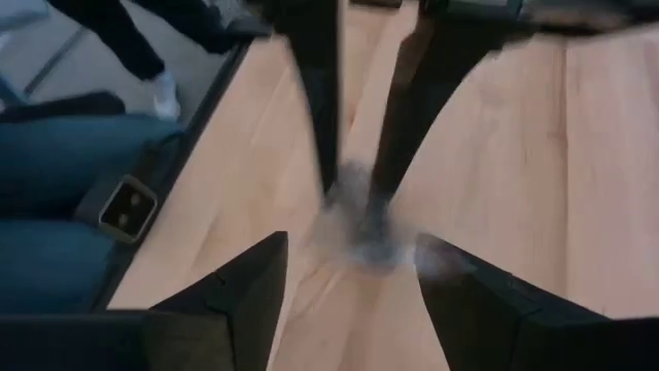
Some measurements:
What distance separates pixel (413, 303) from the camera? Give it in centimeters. 23.7 cm.
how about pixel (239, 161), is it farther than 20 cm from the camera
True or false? True.
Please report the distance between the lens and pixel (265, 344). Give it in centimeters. 8.2 cm.
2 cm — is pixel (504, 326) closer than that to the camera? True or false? False.
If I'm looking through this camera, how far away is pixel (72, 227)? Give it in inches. 12.0 in.
